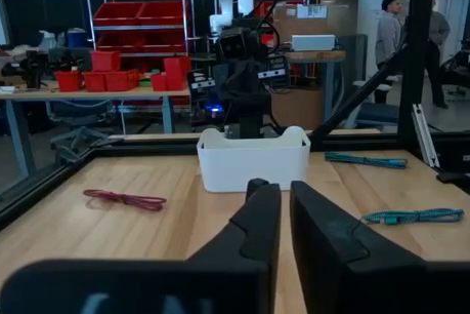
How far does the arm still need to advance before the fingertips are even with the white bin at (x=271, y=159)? About 41.5cm, forward only.
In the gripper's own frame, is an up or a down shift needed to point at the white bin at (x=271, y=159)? Go down.
